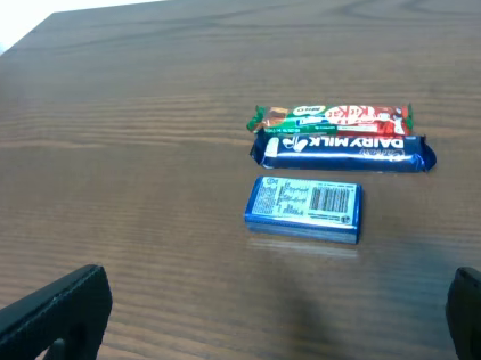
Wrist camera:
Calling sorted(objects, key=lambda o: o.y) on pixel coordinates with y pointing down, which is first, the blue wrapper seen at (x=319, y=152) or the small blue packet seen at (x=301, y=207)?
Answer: the blue wrapper
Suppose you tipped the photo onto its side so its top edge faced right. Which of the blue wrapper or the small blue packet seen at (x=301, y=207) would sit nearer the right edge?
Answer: the blue wrapper
